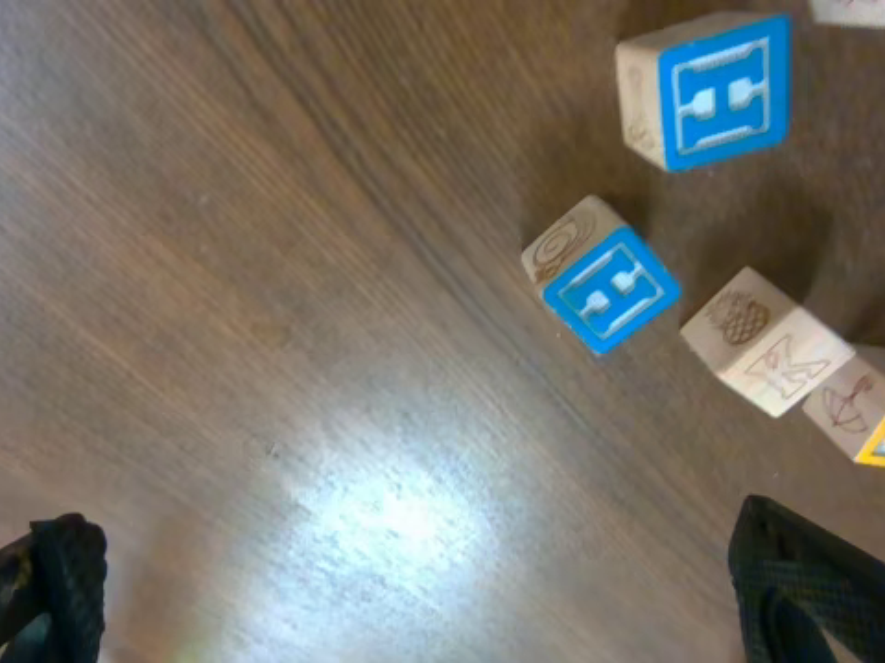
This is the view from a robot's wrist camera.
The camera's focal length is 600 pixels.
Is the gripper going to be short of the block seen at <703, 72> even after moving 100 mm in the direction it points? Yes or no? no
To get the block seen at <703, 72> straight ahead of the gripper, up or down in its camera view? up
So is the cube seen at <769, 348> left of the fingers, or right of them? right
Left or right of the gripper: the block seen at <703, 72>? right
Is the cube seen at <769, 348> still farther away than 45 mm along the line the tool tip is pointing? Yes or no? yes
